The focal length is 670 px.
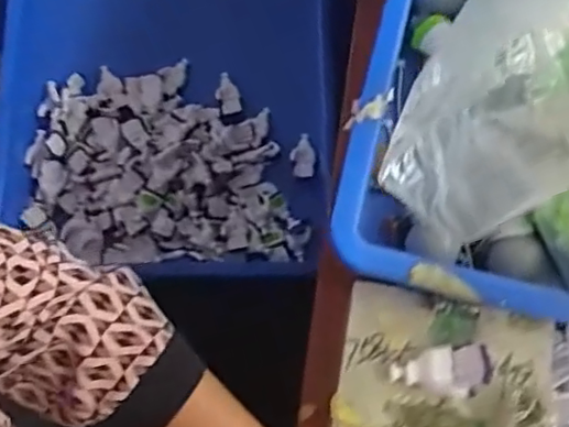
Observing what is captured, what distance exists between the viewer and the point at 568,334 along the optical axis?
0.431 metres

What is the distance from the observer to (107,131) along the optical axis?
77.8 centimetres

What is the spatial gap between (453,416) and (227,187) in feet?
1.469

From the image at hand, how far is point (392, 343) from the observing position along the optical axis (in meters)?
0.393

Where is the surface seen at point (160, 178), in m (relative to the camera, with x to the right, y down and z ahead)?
(-0.138, -0.039, 0.741)

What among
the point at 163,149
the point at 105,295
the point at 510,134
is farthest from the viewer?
the point at 163,149

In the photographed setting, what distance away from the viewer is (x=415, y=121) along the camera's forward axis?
29.3 cm

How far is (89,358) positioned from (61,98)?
1.638ft

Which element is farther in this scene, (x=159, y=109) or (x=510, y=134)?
(x=159, y=109)

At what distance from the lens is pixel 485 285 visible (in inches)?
14.86

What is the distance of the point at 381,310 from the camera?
0.401 meters

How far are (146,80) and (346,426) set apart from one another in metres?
0.540

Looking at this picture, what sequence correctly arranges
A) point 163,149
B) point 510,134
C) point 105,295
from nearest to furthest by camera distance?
1. point 510,134
2. point 105,295
3. point 163,149

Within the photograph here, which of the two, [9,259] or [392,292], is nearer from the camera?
[9,259]

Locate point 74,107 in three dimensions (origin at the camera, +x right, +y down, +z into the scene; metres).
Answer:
(-0.249, -0.126, 0.790)

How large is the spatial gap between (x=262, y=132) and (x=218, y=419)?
472 millimetres

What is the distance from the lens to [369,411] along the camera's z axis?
1.246 feet

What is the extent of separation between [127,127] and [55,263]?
1.377 ft

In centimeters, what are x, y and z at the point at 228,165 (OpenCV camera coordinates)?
(-6.5, -5.6, 77.8)

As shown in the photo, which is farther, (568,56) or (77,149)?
(77,149)

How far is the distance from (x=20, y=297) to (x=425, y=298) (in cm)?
22.6

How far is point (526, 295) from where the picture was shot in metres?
0.375

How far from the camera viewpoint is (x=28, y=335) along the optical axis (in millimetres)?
362
